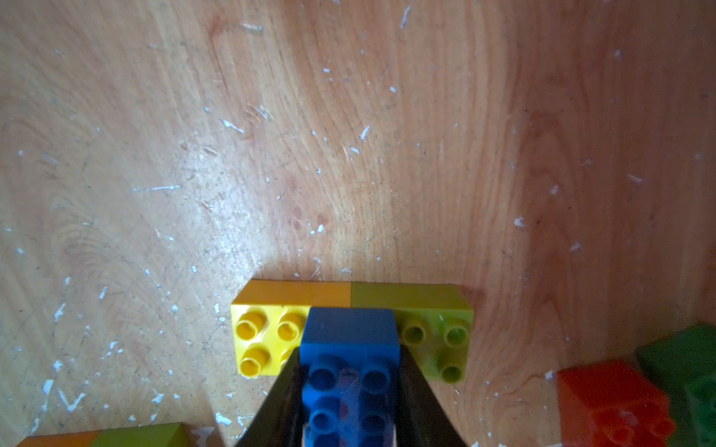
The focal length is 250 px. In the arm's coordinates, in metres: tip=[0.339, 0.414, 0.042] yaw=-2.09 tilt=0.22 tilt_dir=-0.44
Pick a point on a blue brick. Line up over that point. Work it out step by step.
Blue brick: at (348, 328)
Going straight down, the gripper lands at: (354, 316)
Gap right in the picture ≈ -0.001 m
Gap up in the picture ≈ 0.020 m, after correcting for the viewing angle (in raw pixels, the point is below the landing spot)
Picture right, in the arm's axes = (cos(yaw), sin(yaw)) = (cos(-2.09), sin(-2.09)) = (-0.496, -0.868)
Picture up, in the arm's axes = (-sin(yaw), cos(yaw)) = (0.868, -0.496)
Move = gap right × picture right + gap up × picture up = -0.001 × (-0.496, -0.868) + 0.020 × (0.868, -0.496) = (0.018, -0.009) m
Target = tip + move = (0.339, 0.414) + (0.018, -0.009) = (0.357, 0.405) m
Length of the move = √(0.018² + (-0.009)²) = 0.02012 m
Already lined up (within 0.02 m)? 0.02012 ≥ 0.02, so no
